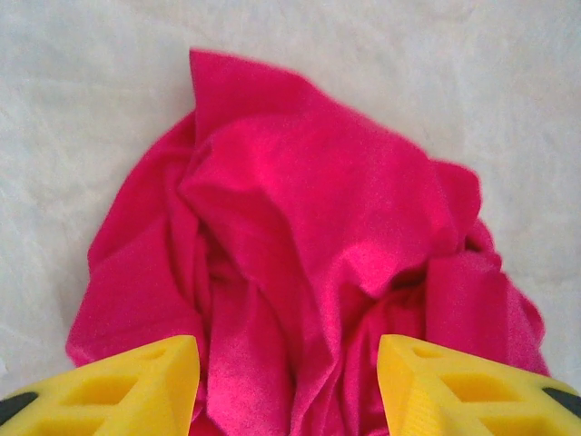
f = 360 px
Are my finger tips less than 70 millimetres off from the t-shirt located at (x=300, y=226)? (yes/no) Answer: no
